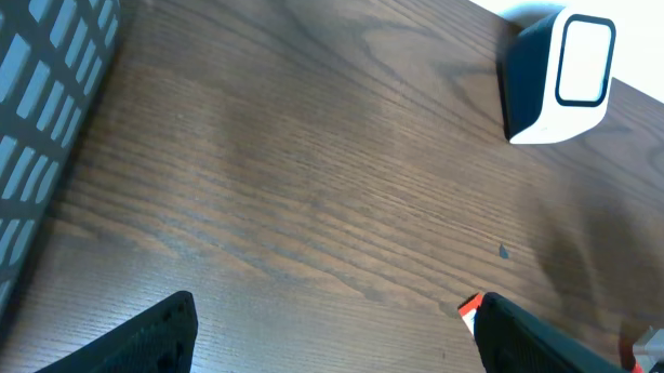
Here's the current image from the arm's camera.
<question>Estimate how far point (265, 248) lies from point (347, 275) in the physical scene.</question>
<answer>Best guess: 3.1 inches.</answer>
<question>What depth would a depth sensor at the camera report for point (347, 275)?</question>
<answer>It's 12.4 inches away.</answer>
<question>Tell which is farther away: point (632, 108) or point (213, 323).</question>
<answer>Point (632, 108).</answer>
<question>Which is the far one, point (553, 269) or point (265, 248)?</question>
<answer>That's point (553, 269).</answer>
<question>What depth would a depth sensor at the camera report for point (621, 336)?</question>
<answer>I'd say 16.2 inches.</answer>
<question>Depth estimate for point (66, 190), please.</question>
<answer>I'd estimate 10.0 inches.</answer>
